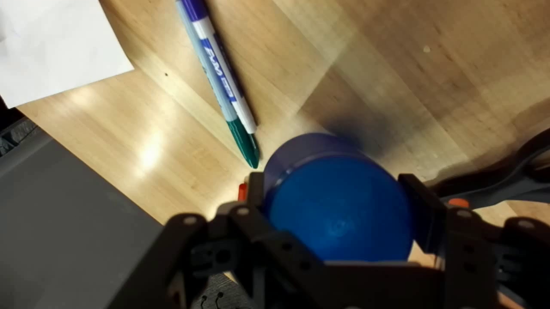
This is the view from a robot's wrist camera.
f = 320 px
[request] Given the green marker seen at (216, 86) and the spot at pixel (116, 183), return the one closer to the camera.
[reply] The green marker seen at (216, 86) is nearer.
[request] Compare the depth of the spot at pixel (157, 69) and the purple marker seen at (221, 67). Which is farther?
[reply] The spot at pixel (157, 69) lies farther out.
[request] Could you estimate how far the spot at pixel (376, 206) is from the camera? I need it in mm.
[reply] Depth: 140 mm.
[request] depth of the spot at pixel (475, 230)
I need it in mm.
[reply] The camera is 110 mm from the spot at pixel (475, 230).
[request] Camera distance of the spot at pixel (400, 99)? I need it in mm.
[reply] That's 185 mm.
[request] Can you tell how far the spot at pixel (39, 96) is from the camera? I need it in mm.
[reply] Close to 361 mm.
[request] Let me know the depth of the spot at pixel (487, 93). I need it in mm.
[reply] The spot at pixel (487, 93) sits about 163 mm away.
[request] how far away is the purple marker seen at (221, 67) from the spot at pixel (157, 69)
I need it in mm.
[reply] ~73 mm
